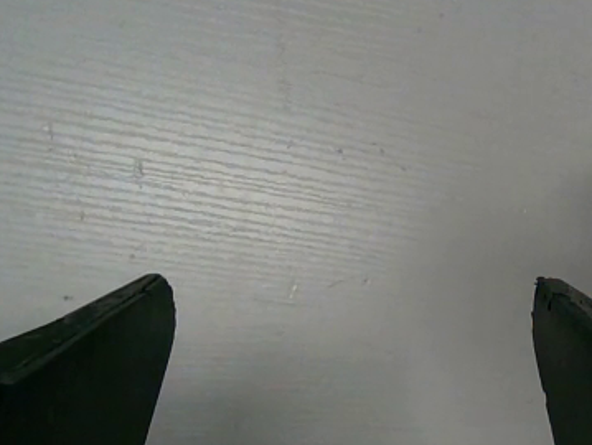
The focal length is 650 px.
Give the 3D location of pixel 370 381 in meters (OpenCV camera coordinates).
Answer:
(0.031, 0.065, 0.262)

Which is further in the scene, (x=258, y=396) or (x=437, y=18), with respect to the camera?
(x=437, y=18)

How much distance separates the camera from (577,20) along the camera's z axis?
1.010ft

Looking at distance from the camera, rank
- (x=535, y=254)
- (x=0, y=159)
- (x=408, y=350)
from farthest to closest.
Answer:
(x=535, y=254), (x=408, y=350), (x=0, y=159)

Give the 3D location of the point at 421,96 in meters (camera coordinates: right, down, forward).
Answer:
(0.055, -0.055, 0.281)

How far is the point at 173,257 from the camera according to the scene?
0.812 feet

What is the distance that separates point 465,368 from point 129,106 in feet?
0.568

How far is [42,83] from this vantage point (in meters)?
0.242

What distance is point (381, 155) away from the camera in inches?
10.75

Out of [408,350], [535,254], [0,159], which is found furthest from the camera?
[535,254]

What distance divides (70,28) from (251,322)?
12.7cm

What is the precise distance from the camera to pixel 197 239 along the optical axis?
250 mm

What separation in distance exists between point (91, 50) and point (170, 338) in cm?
13.9

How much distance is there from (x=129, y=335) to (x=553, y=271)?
0.221 m

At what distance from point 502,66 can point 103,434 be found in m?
0.245

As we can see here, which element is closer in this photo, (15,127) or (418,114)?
(15,127)

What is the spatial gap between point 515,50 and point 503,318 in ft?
0.414

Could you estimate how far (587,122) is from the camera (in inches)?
11.92

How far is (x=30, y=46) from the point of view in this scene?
0.243 meters

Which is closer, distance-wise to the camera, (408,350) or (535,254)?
(408,350)

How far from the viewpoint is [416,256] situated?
272 millimetres

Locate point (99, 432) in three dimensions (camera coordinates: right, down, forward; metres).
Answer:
(-0.033, 0.036, 0.114)

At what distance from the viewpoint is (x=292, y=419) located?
0.828 ft
